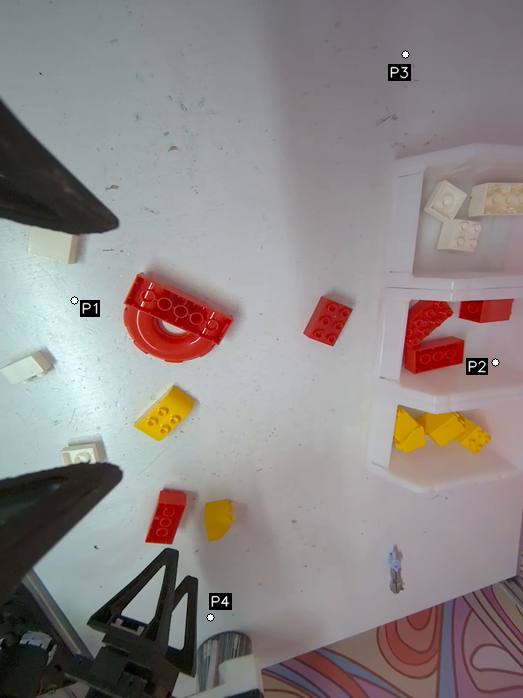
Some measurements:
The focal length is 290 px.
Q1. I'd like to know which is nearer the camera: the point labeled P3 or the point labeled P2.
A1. The point labeled P3.

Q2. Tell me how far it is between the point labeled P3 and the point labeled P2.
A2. 14.0 inches

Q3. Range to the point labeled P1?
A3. It's roughly 11.6 inches from the lens.

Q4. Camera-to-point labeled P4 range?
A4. Close to 18.3 inches.

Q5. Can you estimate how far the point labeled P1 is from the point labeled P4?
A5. Approximately 19.9 inches.

